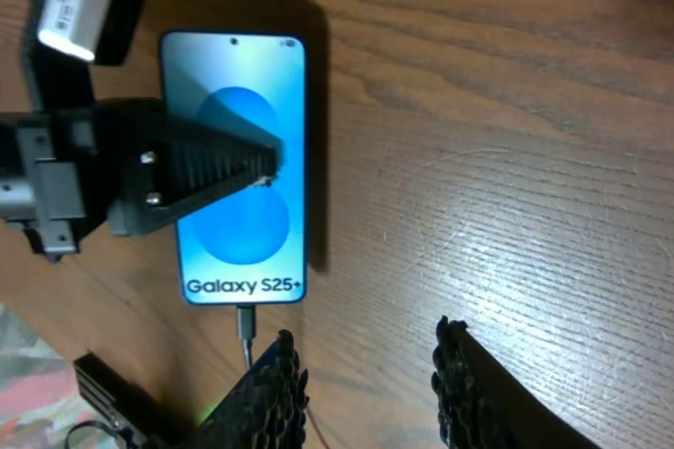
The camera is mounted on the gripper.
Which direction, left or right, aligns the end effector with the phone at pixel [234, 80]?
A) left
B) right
A) left
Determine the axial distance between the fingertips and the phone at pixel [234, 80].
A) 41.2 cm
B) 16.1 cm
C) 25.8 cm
B) 16.1 cm
